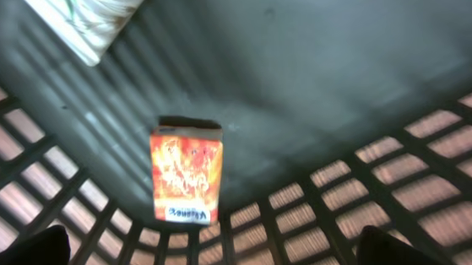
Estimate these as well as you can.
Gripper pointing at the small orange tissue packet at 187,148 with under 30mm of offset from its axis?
Yes

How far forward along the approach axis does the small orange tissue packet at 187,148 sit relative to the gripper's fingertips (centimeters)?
9.7cm

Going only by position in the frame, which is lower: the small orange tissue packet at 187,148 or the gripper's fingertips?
The gripper's fingertips

